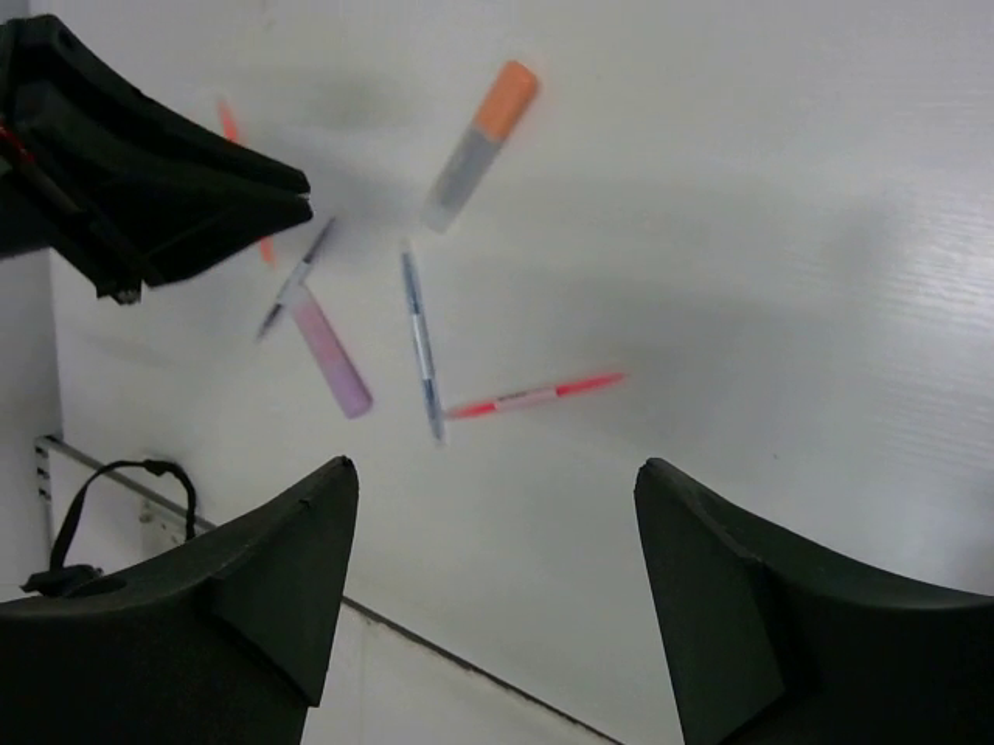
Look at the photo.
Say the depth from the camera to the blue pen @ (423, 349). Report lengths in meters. 0.453
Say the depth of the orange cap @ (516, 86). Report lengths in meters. 0.369
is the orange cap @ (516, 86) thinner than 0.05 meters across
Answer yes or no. yes
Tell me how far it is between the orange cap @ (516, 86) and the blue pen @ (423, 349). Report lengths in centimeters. 19.0
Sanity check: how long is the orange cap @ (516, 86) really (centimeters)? 4.6
